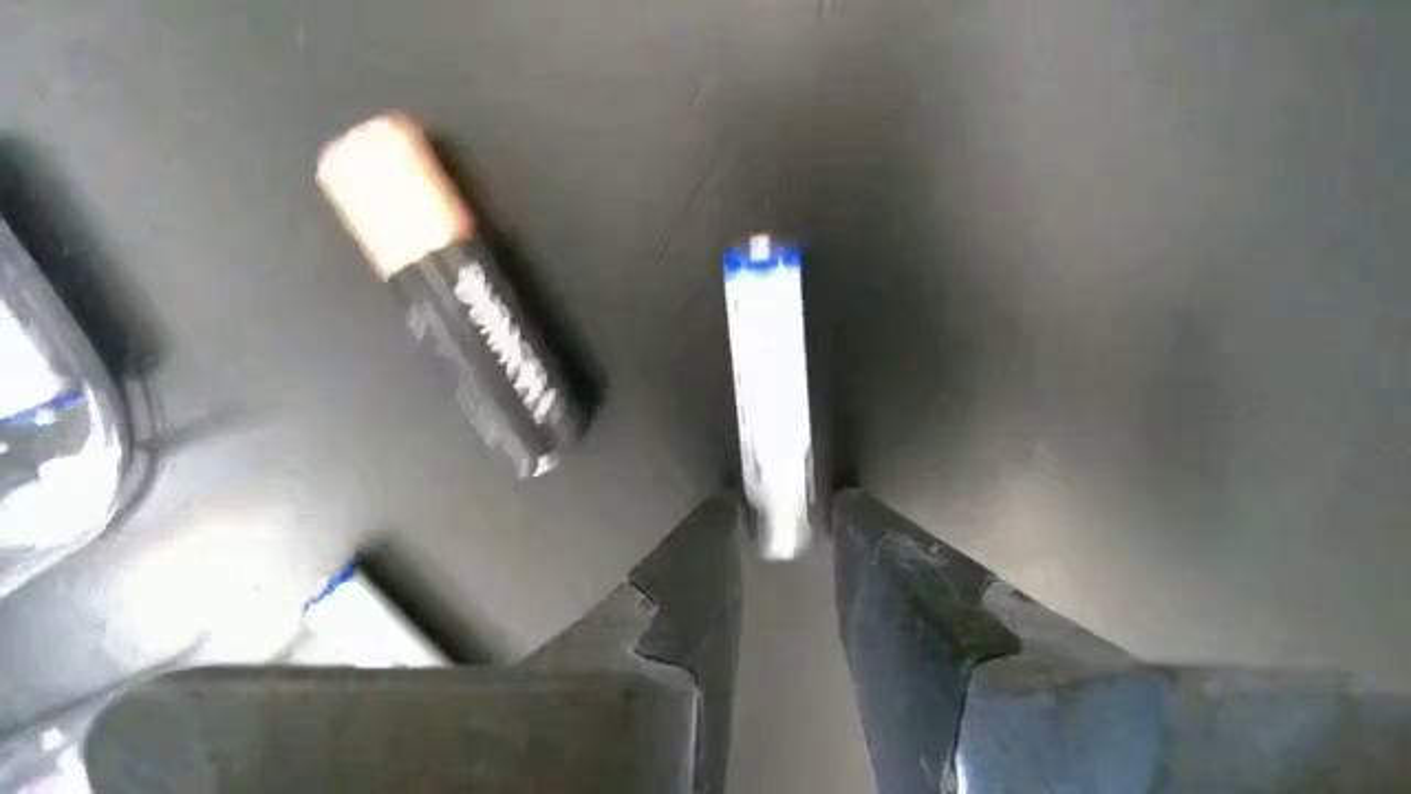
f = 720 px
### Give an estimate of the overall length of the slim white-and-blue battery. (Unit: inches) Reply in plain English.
The physical length of the slim white-and-blue battery comes to roughly 1.9 in.

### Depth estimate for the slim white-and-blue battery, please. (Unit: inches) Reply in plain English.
The camera is separated from the slim white-and-blue battery by 3.9 in.

